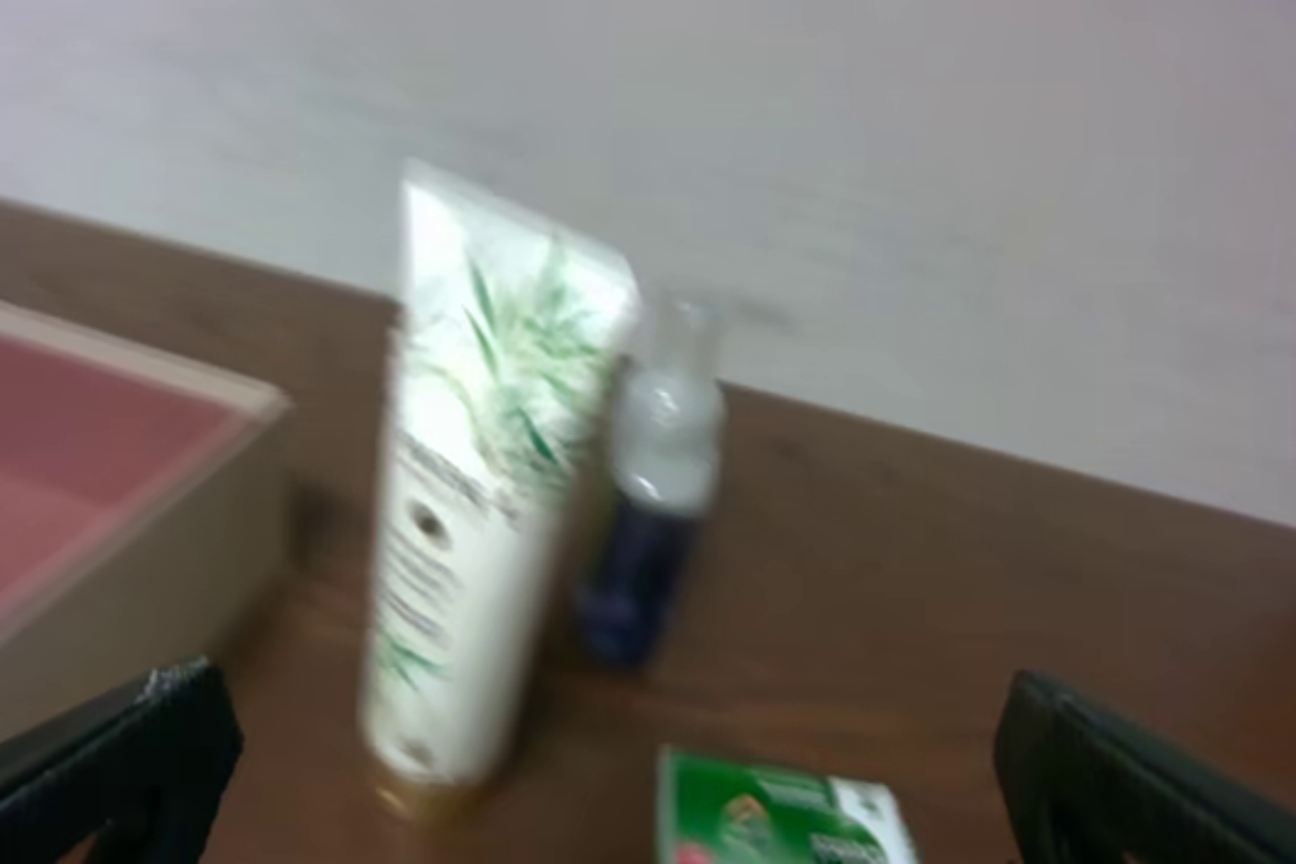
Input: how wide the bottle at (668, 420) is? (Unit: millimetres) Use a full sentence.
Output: The estimated width of the bottle at (668, 420) is 41 millimetres.
